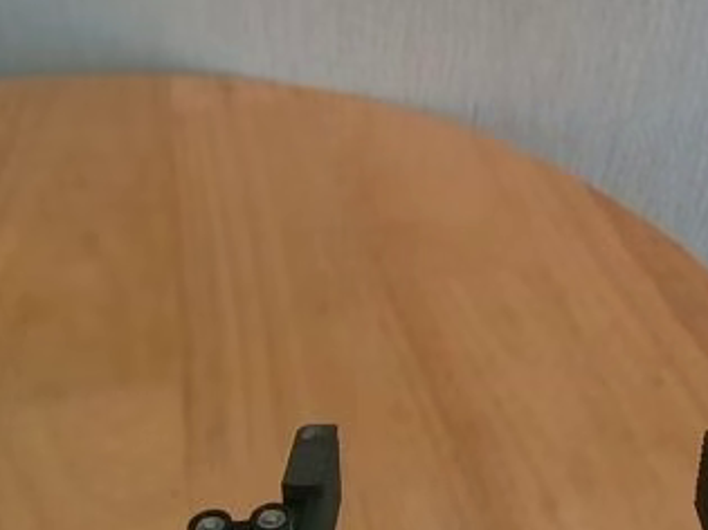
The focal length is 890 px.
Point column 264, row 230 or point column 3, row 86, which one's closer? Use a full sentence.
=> Depth-wise, of point column 3, row 86 and point column 264, row 230, the nearer is point column 264, row 230.
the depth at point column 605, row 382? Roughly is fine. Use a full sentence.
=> Point column 605, row 382 appears at a camera distance of 32 centimeters.
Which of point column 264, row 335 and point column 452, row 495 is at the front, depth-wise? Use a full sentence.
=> Comparing point column 264, row 335 with point column 452, row 495, the nearer to the camera is point column 452, row 495.
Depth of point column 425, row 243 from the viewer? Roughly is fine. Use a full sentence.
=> The range from the camera to point column 425, row 243 is 39 centimeters.
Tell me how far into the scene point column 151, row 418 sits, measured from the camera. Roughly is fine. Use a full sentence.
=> The range from the camera to point column 151, row 418 is 32 centimeters.
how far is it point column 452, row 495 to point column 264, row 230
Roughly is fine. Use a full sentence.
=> Between point column 452, row 495 and point column 264, row 230, the distance is 16 centimeters.
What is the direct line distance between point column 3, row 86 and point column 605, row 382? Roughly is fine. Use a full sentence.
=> The direct distance between point column 3, row 86 and point column 605, row 382 works out to 36 centimeters.
